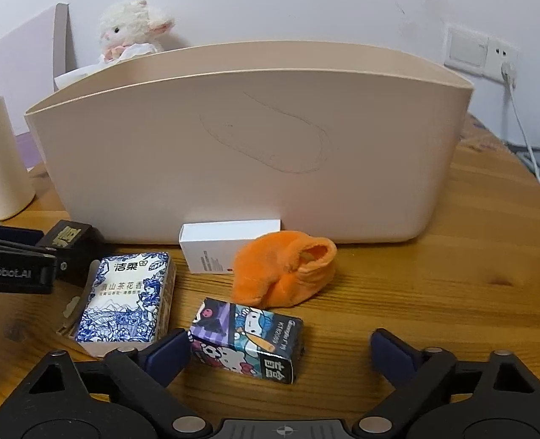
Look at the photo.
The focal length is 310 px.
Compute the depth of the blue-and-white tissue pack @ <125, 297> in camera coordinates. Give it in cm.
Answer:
It's about 14.9cm away.
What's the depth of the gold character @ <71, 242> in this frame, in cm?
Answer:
Estimated at 16.8cm.
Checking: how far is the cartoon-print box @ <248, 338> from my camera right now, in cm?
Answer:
Around 12.2cm.
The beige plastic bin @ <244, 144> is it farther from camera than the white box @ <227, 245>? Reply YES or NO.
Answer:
NO
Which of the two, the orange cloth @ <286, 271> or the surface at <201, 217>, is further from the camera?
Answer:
The farther one is the surface at <201, 217>.
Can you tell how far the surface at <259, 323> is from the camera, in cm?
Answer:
Close to 12.4cm.
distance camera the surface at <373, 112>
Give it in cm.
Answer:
Depth: 13.4cm.
